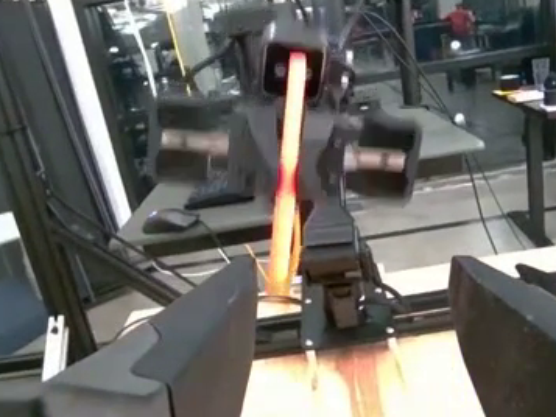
**Depth of pixel x=86, y=50 from the viewer?
A. 1.01 meters
B. 1.84 meters
C. 3.35 meters
D. 0.56 meters**
C. 3.35 meters

**Depth of pixel x=95, y=83 from the viewer?
A. 7.35 meters
B. 3.38 meters**
B. 3.38 meters

**Depth of pixel x=313, y=56 from the viewer?
A. 0.79 meters
B. 0.52 meters
C. 0.34 meters**
C. 0.34 meters

